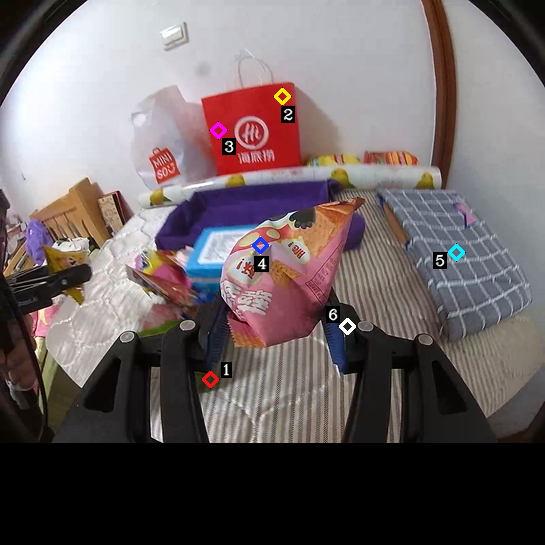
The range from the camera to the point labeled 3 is 0.476 metres.
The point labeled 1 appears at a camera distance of 0.178 metres.
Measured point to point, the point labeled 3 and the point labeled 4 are 0.487 metres apart.
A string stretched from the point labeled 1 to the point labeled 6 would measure 0.187 metres.
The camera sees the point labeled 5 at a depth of 0.239 metres.
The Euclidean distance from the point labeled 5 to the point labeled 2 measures 0.472 metres.
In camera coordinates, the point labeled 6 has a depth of 0.076 metres.
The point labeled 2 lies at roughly 0.415 metres from the camera.
